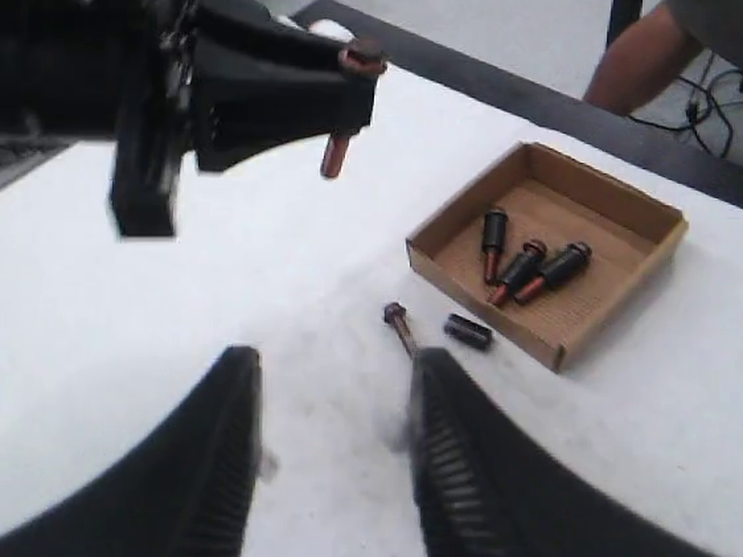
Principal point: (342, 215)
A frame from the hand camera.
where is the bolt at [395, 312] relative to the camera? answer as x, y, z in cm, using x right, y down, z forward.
(4.5, 7.7, 51.2)
